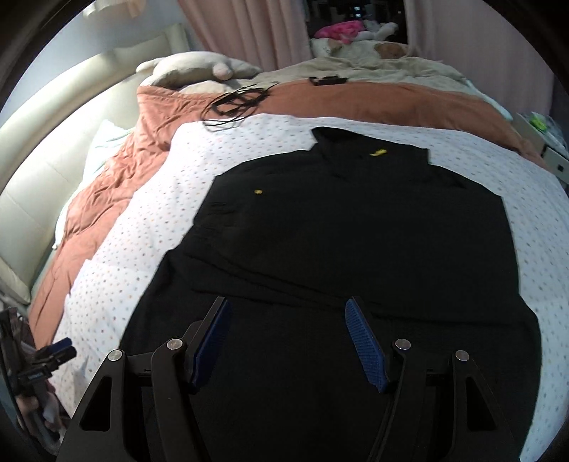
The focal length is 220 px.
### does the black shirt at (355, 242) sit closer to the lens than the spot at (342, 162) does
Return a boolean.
true

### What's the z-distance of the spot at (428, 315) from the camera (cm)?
19.9cm

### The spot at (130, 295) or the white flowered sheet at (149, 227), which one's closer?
the spot at (130, 295)

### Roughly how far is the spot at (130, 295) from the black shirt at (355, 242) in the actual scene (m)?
0.377m

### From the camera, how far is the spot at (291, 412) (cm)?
17.1cm

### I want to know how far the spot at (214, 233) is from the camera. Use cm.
33.2cm

